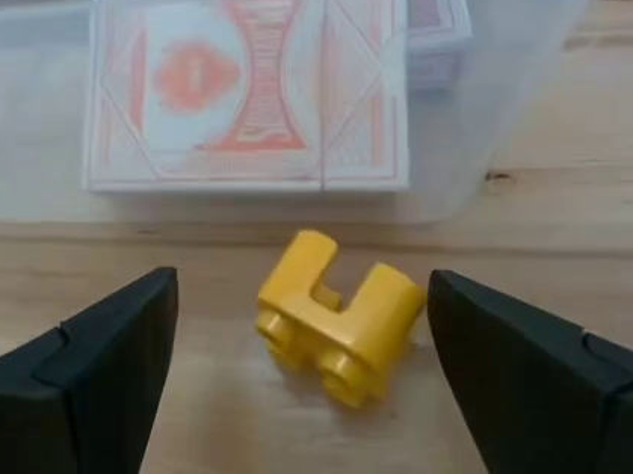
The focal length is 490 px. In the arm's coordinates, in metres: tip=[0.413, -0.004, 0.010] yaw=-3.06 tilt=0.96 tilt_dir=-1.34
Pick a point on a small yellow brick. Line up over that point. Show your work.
Small yellow brick: at (337, 314)
Spot straight below the gripper: (305, 287)
Gap right in the image ≈ 0.007 m
Gap up in the image ≈ -0.009 m
Image right, in the arm's axes = (cos(yaw), sin(yaw)) = (cos(-3.06), sin(-3.06)) = (-0.997, -0.082)
Image up, in the arm's axes = (-sin(yaw), cos(yaw)) = (0.082, -0.997)
Move = gap right × image right + gap up × image up = 0.007 × (-0.997, -0.082) + (-0.009) × (0.082, -0.997) = (-0.008, 0.008) m
Goal = tip + move = (0.413, -0.004) + (-0.008, 0.008) = (0.405, 0.004) m
Length of the move = √((-0.008)² + 0.008²) = 0.011 m
Lined up already (within 0.02 m)? 0.011 < 0.02, so yes
